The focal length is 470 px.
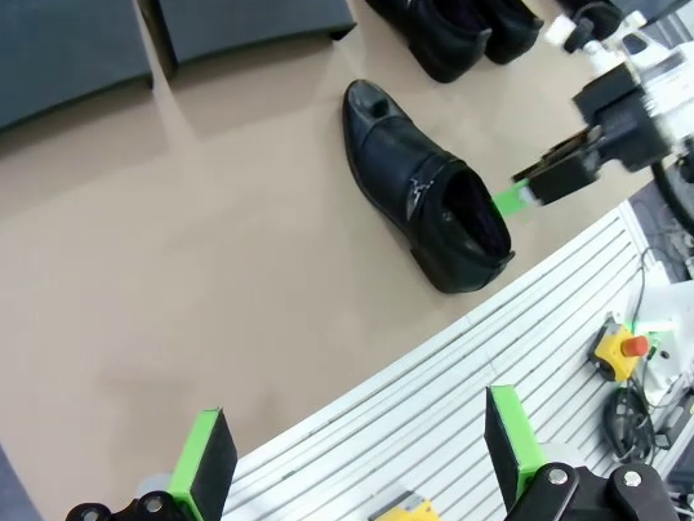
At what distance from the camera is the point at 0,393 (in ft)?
1.132

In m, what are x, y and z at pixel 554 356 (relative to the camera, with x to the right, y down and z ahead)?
(0.354, 0.162, 0.735)

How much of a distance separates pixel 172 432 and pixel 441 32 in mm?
549

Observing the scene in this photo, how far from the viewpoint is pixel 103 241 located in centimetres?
41.5

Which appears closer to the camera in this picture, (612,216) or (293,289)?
(293,289)

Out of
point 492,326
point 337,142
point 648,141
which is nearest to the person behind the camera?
point 648,141

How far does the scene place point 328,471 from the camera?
0.571 m

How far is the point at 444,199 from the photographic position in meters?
0.474

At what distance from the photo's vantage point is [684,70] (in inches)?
10.54

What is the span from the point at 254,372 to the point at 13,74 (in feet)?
1.254

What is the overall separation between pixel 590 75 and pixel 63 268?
88.3 centimetres

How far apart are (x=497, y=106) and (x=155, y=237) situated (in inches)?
19.45

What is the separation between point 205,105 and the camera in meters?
0.482

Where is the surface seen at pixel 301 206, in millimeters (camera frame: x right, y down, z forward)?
(-48, -57, 494)

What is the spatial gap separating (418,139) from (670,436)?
80.2cm

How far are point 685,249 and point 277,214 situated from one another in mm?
2572

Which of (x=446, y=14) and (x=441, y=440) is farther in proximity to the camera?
(x=441, y=440)

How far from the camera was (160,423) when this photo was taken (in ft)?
1.296

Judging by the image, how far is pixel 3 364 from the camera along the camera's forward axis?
1.158 ft

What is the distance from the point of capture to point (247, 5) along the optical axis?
0.446 meters

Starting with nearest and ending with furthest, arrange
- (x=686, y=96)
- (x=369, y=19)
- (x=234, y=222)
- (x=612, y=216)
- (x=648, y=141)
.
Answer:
(x=686, y=96)
(x=648, y=141)
(x=234, y=222)
(x=369, y=19)
(x=612, y=216)

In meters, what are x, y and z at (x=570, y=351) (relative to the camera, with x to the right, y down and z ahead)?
(0.394, 0.158, 0.750)

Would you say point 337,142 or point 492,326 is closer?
point 337,142
